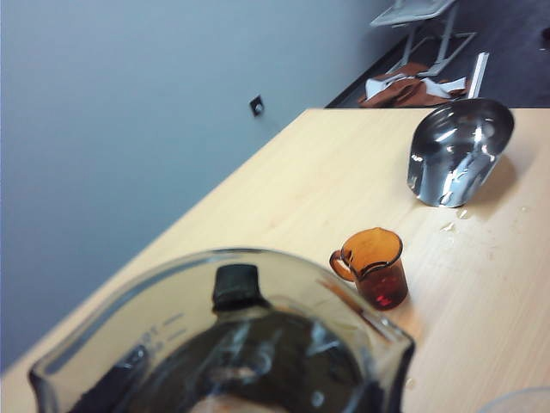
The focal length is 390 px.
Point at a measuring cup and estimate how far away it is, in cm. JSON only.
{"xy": [367, 261], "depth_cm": 37.5}
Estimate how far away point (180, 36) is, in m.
1.734
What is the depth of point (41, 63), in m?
1.358
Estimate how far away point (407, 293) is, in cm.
39.4
